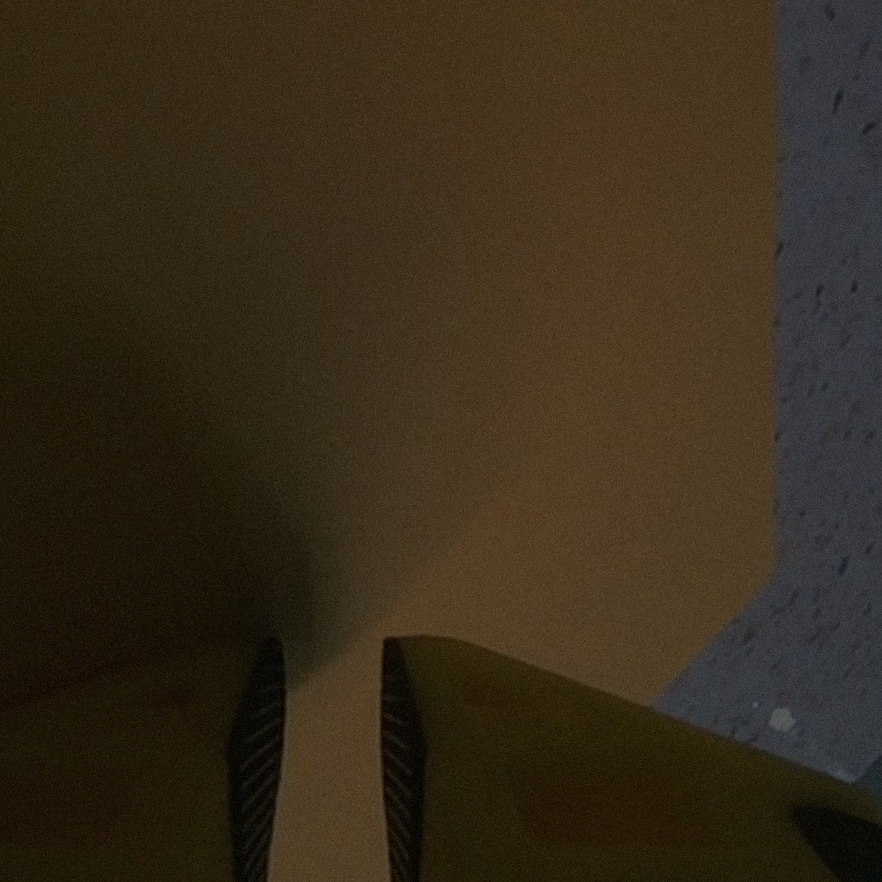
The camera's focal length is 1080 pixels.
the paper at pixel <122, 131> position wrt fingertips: Left: 1 cm, then up: 5 cm, then back: 1 cm.
